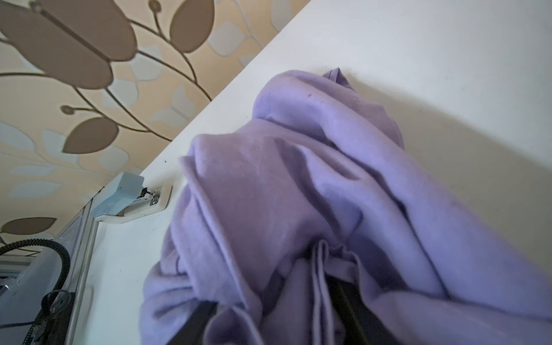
The left-right offset of the cloth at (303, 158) with respect to the end effector is 15 mm right.
From the lens, the cloth is about 113 mm away.
From the hand camera's perspective, the cloth is offset from the gripper centerline by 41 mm up.
